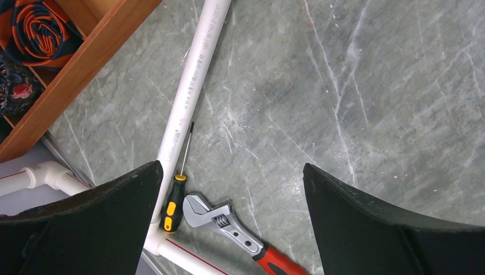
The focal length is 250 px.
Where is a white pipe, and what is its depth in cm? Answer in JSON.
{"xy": [211, 19], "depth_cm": 25.1}
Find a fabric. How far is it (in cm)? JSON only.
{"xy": [41, 38], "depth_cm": 28.0}
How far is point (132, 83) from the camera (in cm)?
31.9
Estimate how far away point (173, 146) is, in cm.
29.8
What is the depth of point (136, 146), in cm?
34.3
